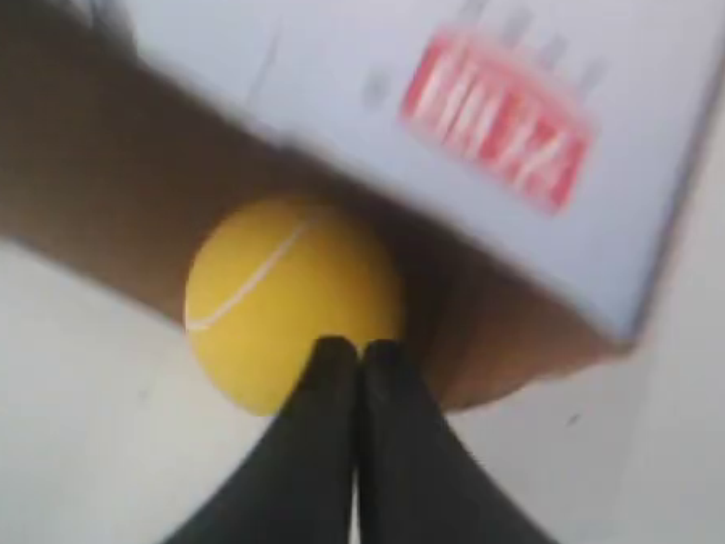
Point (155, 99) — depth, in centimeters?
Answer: ~27 centimeters
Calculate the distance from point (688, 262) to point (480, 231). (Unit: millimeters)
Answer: ~212 millimeters
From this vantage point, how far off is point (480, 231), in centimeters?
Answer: ~13 centimeters
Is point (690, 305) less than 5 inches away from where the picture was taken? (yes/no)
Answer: No
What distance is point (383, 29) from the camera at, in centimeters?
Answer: ~13 centimeters
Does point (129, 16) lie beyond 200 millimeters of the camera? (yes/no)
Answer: No
